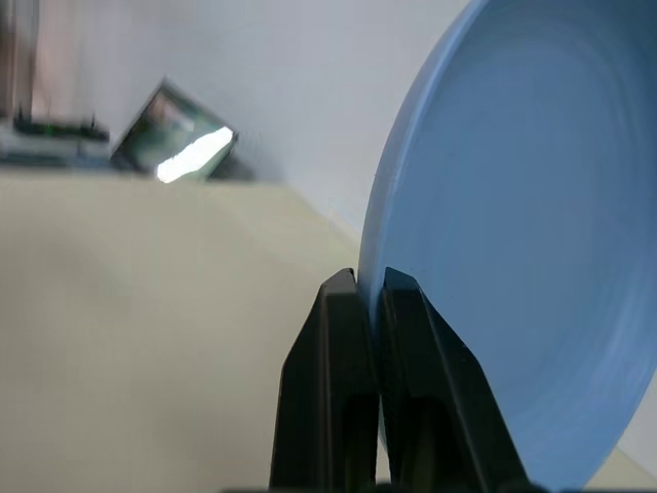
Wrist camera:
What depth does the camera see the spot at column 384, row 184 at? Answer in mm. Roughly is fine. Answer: 82
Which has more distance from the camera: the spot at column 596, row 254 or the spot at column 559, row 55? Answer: spot at column 596, row 254
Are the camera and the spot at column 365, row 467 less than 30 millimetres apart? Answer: no
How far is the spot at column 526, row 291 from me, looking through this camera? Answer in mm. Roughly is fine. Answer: 152
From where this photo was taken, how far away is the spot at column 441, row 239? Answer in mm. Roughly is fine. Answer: 122
